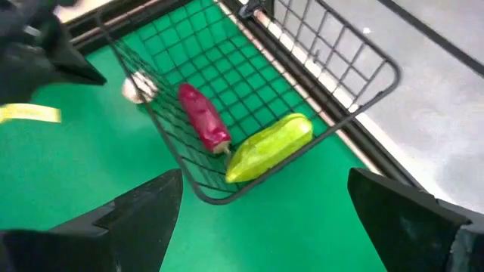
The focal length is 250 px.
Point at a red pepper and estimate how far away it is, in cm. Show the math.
Pixel: (204, 117)
Edges: (193, 126), (217, 111)
Apparent size = sqrt((217 - 193)^2 + (126 - 111)^2) = 28 px
Actual size ≈ 3.8 cm
Depth = focal length * actual size / apparent size = 250 * 3.8 / 28 = 33.9 cm
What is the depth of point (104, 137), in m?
0.373
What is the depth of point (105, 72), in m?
0.423
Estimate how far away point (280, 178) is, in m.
0.328
